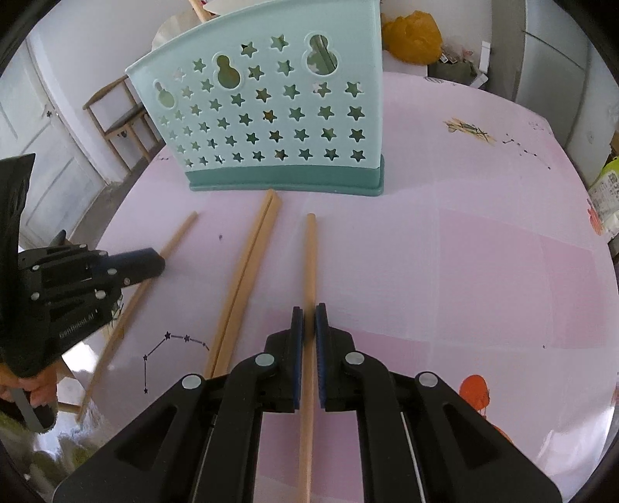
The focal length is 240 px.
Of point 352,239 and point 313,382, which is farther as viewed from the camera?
point 352,239

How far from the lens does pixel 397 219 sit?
15.6cm

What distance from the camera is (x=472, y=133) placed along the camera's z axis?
0.203m

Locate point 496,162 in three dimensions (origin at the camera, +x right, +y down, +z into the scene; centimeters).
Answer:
(19.5, -9.6, 17.3)

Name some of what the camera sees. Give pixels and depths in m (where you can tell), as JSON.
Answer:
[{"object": "orange bag", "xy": [412, 36]}, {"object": "mint-green utensil holder", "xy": [279, 115], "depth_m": 0.133}]

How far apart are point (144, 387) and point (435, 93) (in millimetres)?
494

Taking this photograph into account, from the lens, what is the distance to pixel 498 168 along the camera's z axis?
0.168 meters

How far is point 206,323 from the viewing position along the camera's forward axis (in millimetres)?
139

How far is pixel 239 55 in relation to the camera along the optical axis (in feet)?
0.315

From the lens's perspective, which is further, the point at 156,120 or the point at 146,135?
the point at 146,135

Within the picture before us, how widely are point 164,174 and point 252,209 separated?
16.6 centimetres

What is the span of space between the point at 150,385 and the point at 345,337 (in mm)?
137

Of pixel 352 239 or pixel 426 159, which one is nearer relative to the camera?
pixel 352 239

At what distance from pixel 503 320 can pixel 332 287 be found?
0.113 m

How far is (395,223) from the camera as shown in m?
0.155

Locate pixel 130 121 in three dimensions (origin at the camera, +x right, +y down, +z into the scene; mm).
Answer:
(-1013, -771, 917)

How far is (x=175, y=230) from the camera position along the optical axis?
18.9 centimetres

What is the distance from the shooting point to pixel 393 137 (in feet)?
0.687
